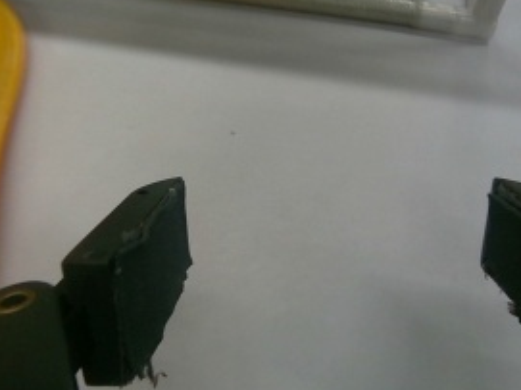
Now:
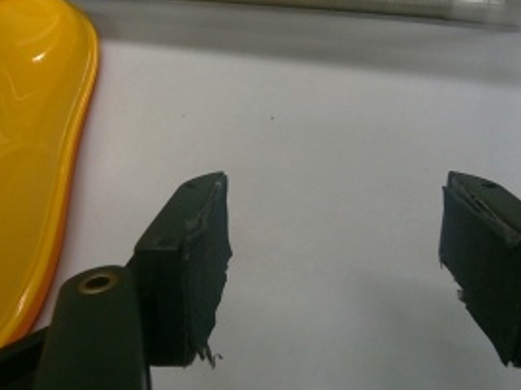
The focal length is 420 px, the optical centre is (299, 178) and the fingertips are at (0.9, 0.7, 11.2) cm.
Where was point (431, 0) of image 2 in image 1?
[399, 8]
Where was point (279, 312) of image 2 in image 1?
[253, 324]
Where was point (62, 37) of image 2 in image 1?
out of view
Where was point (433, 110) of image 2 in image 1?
[405, 123]
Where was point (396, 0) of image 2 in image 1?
[363, 5]
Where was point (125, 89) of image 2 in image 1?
[59, 91]
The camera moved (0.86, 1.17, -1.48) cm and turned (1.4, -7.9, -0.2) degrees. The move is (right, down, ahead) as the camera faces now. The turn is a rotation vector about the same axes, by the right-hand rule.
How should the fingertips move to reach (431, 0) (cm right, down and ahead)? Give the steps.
Match in image 1: (399, 8)
Lens distortion: small
With the camera's turn undone = (399, 8) rotated by (-1.4, 7.9, 0.2) degrees = (462, 13)
Shift in x = 462 - 431 = 31 px
Pixels from centre = 462 - 299 = 163 px
Depth = (focal length * move right - pixels from centre * move ahead) / shift = (420 * 0.86 - 163 * (-1.48)) / 31 = (361.2 - (-241.24)) / 31 = 602.44 / 31 = 19.4 cm
Right of the camera = (x - centre x) * depth / focal length = (431 - 299) * 19.4 / 420 = 6.1 cm
Down from the camera = (y - centre y) * depth / focal length = (0 - 178) * 19.4 / 420 = -8.2 cm
Offset = (right, down, depth) - fingertips = (6.1, -8.2, 19.4) - (0.9, 0.7, 11.2) = (5.2, -8.9, 8.2) cm
Would the fingertips close on that exact spot? no
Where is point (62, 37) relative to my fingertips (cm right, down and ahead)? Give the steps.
Match in image 1: out of view, so can't triangulate
Depth by eye: about 20.9 cm
Right of the camera = (x - centre x) * depth / focal length = (62 - 299) * 20.9 / 420 = -11.8 cm
Down from the camera = (y - centre y) * depth / focal length = (37 - 178) * 20.9 / 420 = -7.0 cm
Offset = (right, down, depth) - fingertips = (-11.8, -7.0, 20.9) - (0.9, 0.7, 11.2) = (-12.7, -7.7, 9.7) cm
Would the fingertips close on that exact spot? no
